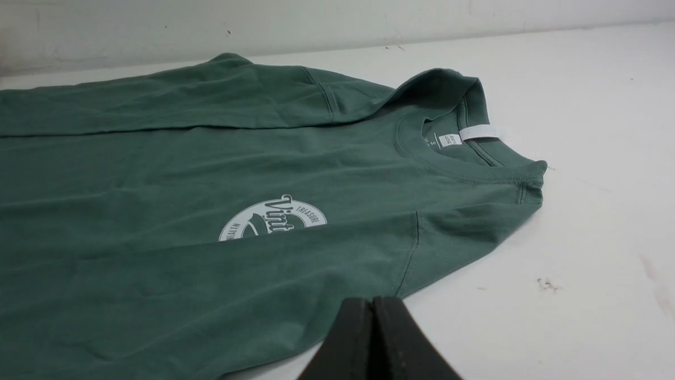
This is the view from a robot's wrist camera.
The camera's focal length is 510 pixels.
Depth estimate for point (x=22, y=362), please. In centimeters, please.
roughly 32.4 cm
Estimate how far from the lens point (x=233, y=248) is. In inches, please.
roughly 15.7 in
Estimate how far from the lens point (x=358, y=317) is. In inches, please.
roughly 4.0 in
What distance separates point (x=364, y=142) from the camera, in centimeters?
roughly 52.4 cm
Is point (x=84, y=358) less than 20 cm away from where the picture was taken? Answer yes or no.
no
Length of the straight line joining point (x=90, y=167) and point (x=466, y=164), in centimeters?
roughly 36.1 cm
